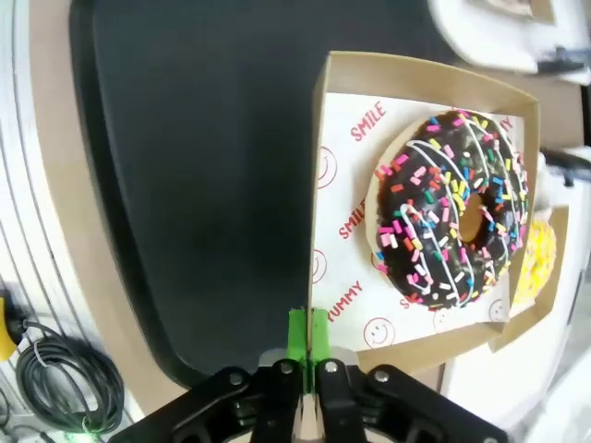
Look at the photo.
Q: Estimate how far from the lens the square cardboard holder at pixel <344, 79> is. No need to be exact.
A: 12 centimetres, roughly.
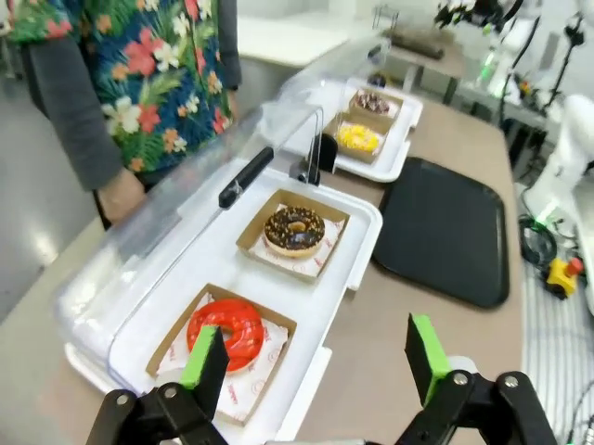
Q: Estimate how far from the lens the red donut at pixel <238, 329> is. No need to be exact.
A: 38 centimetres, roughly.
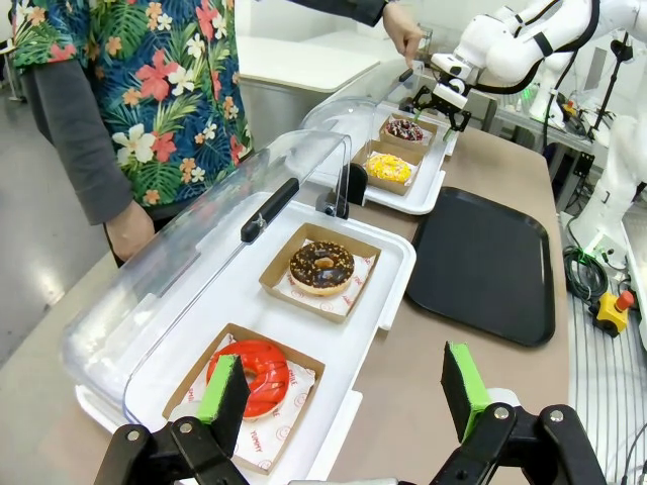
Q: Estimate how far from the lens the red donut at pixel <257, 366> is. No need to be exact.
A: 39 centimetres, roughly.
